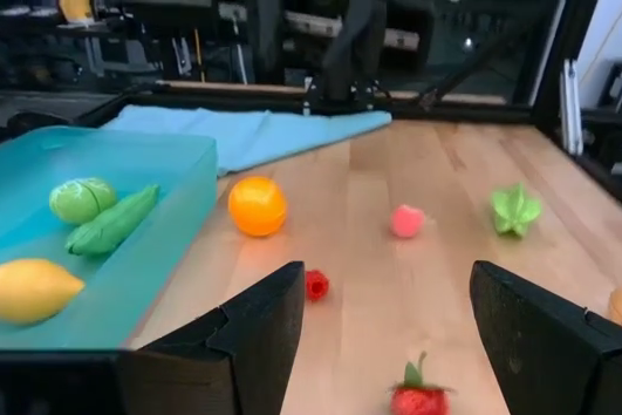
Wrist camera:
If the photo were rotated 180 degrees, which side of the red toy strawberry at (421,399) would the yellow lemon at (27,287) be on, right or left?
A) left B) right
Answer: B
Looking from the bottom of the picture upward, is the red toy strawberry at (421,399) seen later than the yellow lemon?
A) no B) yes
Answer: A
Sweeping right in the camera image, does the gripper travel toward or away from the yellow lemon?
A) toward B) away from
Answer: B
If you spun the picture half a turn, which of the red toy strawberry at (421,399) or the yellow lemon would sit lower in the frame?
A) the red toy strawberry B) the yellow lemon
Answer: B
